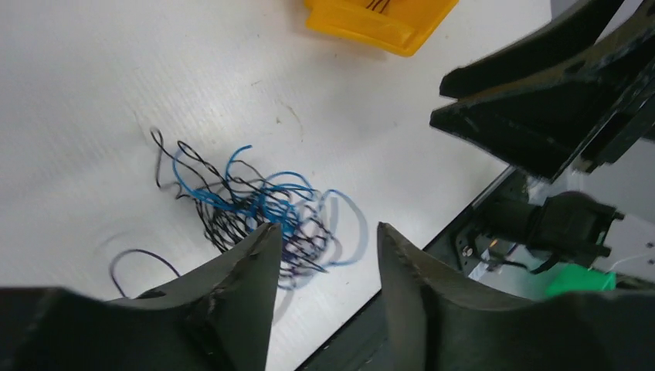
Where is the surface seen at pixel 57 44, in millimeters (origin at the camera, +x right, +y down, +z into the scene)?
(-169, -88, 207)

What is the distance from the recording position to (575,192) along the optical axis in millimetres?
434

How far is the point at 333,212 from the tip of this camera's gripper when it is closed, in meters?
0.197

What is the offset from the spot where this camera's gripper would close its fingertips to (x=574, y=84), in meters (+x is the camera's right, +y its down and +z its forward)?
(0.125, -0.069, 0.017)

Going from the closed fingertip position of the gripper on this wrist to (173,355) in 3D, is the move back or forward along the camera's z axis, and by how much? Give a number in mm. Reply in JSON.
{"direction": "back", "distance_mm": 93}

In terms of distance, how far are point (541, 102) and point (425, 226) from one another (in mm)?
271

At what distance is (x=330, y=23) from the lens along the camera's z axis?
0.270m

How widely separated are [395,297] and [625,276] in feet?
1.362

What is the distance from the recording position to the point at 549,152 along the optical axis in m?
0.193

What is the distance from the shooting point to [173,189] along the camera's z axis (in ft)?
0.844

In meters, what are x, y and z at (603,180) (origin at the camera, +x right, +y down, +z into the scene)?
(0.541, -0.010, 0.650)

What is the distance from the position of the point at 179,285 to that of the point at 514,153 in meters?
0.199

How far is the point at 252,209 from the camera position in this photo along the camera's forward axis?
294 mm

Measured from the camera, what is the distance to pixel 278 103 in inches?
11.56

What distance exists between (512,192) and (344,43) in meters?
0.377

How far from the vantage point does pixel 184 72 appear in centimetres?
24.9

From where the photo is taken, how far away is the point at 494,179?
510 millimetres

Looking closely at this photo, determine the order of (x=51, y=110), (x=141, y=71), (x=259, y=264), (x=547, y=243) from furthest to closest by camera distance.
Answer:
(x=547, y=243), (x=141, y=71), (x=51, y=110), (x=259, y=264)

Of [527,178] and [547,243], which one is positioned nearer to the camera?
[547,243]

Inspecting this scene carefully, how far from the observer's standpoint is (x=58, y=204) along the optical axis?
0.219 meters

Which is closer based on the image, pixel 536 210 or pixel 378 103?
pixel 378 103

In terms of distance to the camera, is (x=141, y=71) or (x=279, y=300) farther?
(x=279, y=300)

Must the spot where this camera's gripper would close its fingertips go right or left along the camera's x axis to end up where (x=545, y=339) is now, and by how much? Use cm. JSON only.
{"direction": "right", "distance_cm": 2.5}

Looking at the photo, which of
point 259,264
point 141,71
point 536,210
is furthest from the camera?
point 536,210

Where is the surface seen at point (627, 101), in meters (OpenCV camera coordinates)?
(0.140, -0.039, 0.155)

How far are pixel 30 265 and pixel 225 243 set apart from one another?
4.97 inches

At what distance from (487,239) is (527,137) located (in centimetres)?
35.4
